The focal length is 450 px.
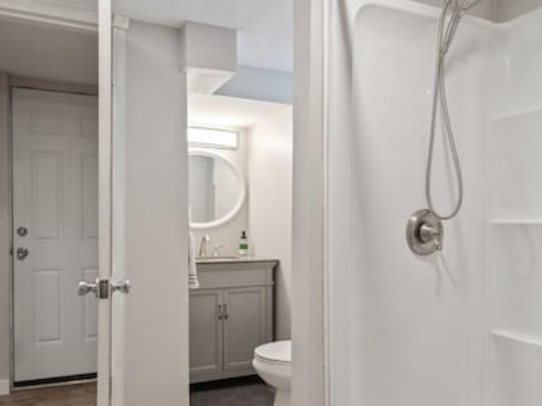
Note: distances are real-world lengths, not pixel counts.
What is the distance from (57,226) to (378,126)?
2374mm

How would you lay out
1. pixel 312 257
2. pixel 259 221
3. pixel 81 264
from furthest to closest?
pixel 259 221, pixel 81 264, pixel 312 257

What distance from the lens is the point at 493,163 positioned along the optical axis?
77.5 inches

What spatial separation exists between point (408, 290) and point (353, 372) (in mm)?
376

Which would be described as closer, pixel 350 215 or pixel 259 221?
pixel 350 215

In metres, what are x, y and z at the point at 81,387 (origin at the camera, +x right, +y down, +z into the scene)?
(-1.30, 1.26, 2.89)

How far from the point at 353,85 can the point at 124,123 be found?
1.10m

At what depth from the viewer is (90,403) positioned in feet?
8.58

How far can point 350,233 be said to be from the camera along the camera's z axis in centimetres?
158

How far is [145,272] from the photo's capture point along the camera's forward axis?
6.97ft

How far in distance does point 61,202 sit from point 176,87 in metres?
1.42

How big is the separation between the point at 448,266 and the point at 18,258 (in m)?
2.65

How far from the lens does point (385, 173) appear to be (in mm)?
1670

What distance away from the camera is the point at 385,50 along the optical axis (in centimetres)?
169

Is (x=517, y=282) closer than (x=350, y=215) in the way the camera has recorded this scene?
No

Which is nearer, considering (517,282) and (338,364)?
(338,364)

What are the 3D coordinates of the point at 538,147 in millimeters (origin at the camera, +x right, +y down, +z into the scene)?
(1026, -211, 1839)

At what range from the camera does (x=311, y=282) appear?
1.54 metres

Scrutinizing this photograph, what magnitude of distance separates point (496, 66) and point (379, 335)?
1.23m

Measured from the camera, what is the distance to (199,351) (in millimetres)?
2945

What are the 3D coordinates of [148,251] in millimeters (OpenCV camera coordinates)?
(-607, 241, 2135)

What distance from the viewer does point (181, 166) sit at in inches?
88.1

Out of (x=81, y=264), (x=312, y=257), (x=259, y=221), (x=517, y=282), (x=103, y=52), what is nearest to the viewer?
(x=103, y=52)
